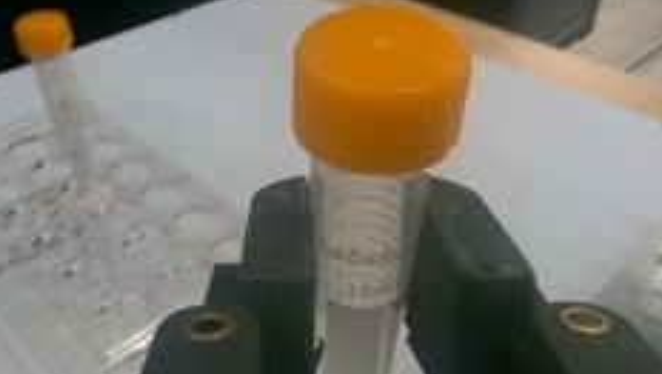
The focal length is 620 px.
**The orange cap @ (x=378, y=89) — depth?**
6.2 cm

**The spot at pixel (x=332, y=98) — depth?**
6.4 cm

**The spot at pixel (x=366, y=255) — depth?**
8.0 cm

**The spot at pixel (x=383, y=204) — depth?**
7.4 cm

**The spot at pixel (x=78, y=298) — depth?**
20.8 cm

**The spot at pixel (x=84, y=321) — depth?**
19.9 cm

